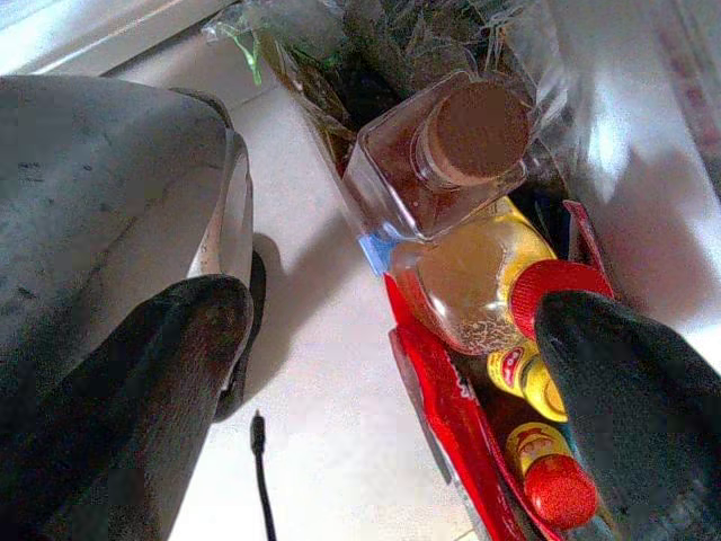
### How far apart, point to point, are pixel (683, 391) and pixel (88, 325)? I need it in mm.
104

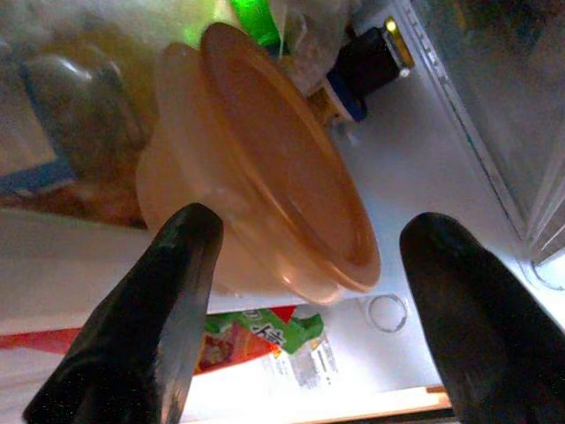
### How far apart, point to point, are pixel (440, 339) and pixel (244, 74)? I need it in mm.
148

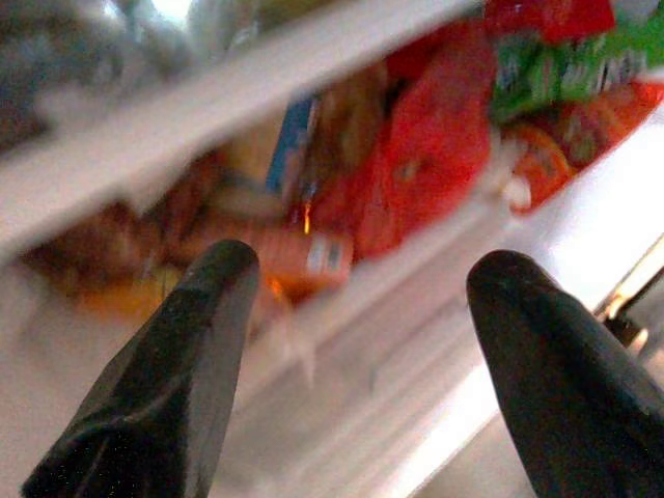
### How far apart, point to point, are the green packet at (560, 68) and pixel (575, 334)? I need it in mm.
364

